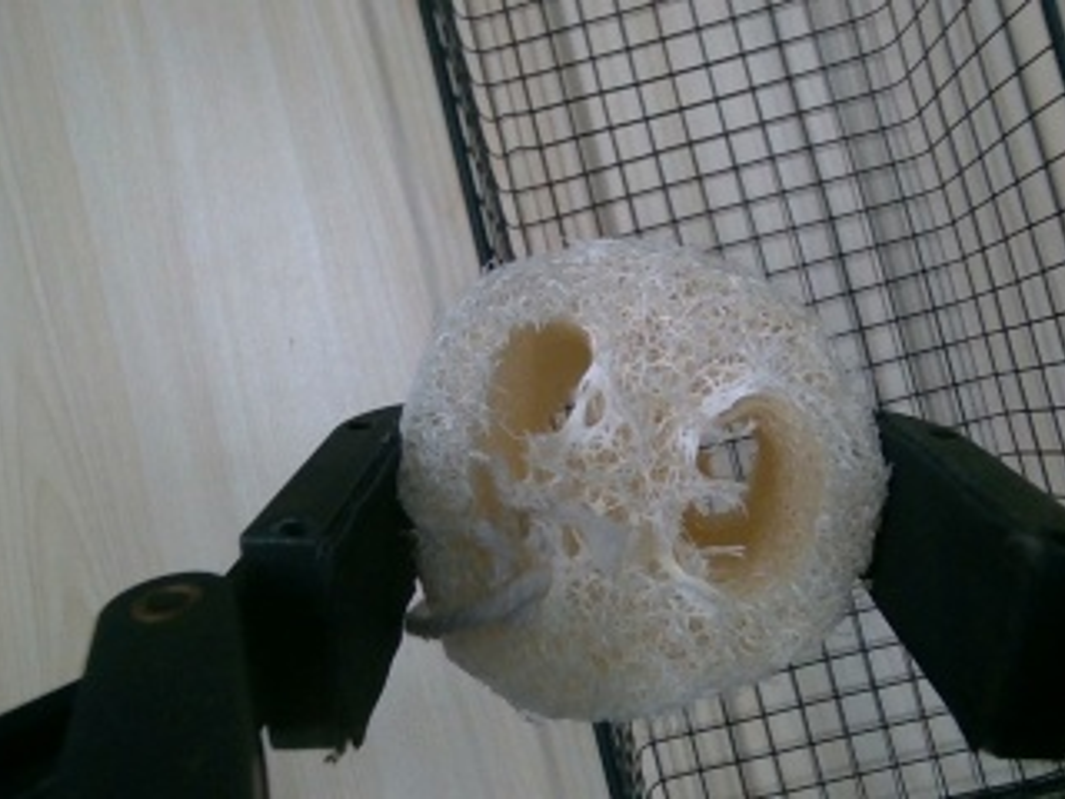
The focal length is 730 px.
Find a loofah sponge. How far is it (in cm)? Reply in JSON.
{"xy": [640, 574], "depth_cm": 7.4}
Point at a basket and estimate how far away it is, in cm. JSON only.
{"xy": [847, 141], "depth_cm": 24.7}
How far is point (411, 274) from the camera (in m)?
0.26
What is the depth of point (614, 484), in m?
0.07
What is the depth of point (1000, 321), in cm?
24.0
